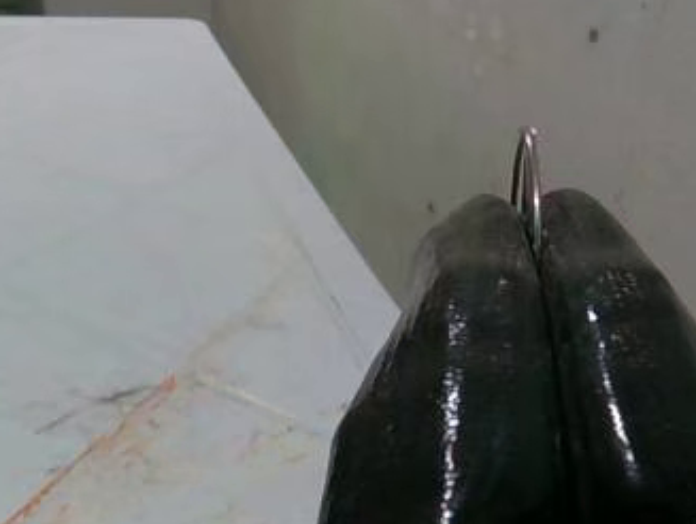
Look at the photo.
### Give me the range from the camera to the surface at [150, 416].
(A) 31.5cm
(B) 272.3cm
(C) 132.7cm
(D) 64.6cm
A

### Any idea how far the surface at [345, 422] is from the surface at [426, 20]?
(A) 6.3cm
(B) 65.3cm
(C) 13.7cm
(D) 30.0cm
B

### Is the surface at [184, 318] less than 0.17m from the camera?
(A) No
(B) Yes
A

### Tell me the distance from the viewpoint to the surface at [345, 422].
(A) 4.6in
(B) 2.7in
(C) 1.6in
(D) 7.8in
B

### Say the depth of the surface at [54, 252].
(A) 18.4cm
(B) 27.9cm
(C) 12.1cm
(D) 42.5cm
D

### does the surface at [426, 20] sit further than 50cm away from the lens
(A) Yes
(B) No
A

